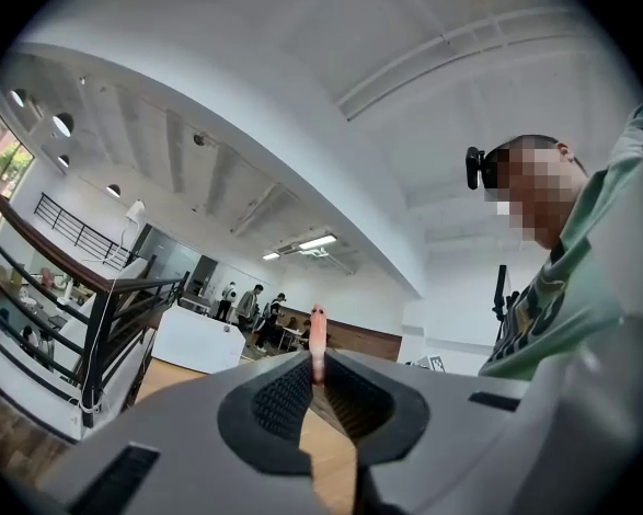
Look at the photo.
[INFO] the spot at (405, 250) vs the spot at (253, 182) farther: the spot at (253, 182)
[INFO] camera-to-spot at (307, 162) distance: 4.0 feet
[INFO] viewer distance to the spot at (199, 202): 15.8 feet
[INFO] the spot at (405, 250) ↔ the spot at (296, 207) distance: 8.2 feet
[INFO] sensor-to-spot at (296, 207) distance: 12.1 feet
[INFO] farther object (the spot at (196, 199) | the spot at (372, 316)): the spot at (196, 199)
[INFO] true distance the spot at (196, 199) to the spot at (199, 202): 0.4 feet
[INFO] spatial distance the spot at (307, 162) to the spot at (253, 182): 9.0 feet
